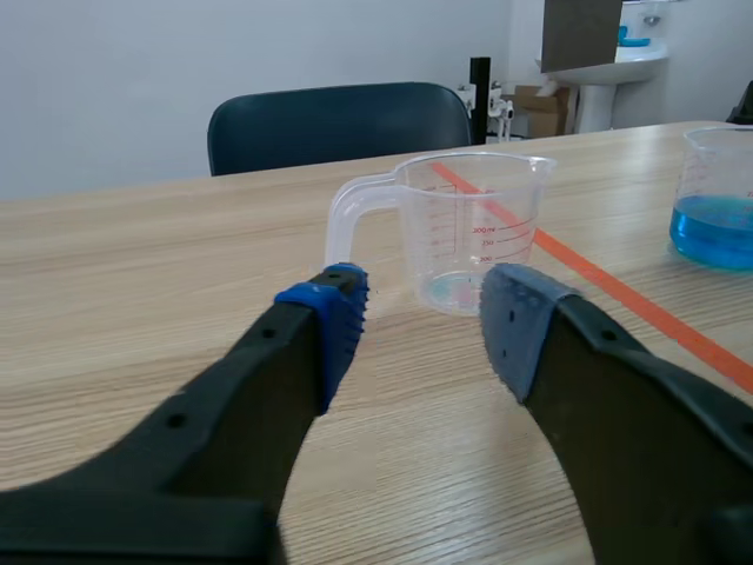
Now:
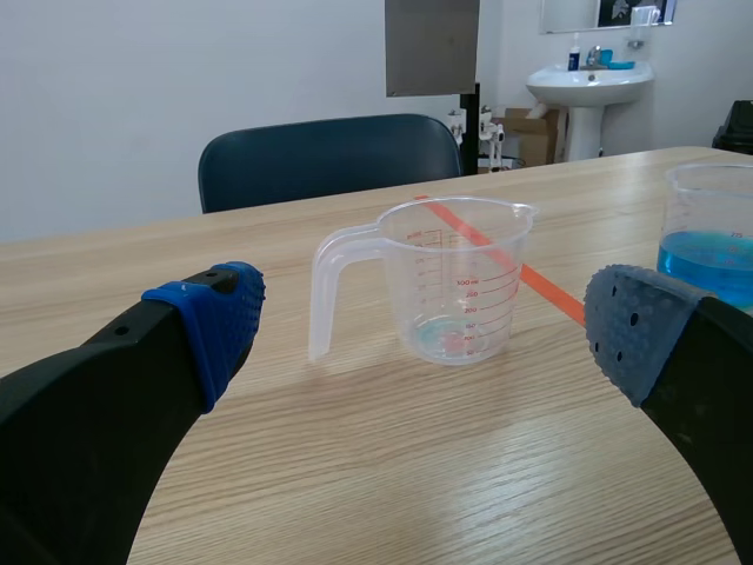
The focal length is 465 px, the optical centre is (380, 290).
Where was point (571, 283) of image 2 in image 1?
[582, 245]
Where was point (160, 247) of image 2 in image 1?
[172, 206]
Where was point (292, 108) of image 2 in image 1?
[300, 79]
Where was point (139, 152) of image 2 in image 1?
[145, 119]
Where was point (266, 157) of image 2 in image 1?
[276, 121]
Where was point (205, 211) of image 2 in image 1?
[214, 173]
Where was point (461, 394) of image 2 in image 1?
[474, 343]
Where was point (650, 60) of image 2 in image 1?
[665, 38]
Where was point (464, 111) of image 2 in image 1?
[473, 86]
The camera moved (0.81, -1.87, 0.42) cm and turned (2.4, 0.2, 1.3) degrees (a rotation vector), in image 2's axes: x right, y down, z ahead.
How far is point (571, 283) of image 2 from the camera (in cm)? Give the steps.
In image 1: (582, 245)
Lens distortion: small
With the camera's turn undone = (582, 245) rotated by (-2.4, -0.2, -1.3) degrees = (579, 260)
Shift in y = 260 − 283 = -23 px
Pixels from centre = 260 − 290 = -30 px
Depth = (focal length × move down − pixels from centre × move ahead) / shift = (465 × (-1.87) − (-30) × 0.42) / (-23) = (-869.55 − (-12.6)) / (-23) = -856.95 / (-23) = 37.3 cm
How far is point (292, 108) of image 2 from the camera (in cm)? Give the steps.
In image 1: (300, 79)
Lens distortion: small
With the camera's turn undone = (300, 79) rotated by (-2.4, -0.2, -1.3) degrees = (295, 104)
Shift in y = 104 − 108 = -4 px, too small to triangulate
Depth ≈ 154.8 cm
